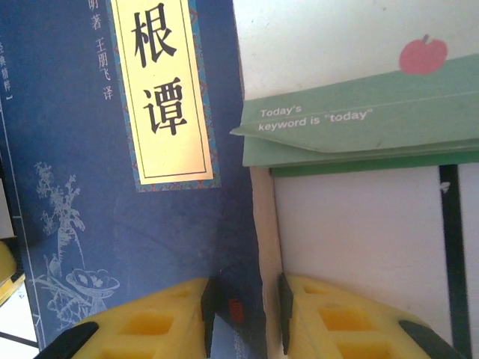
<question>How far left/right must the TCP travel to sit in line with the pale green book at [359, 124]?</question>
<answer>2.6 cm to the right</answer>
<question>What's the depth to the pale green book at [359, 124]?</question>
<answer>6.9 cm</answer>
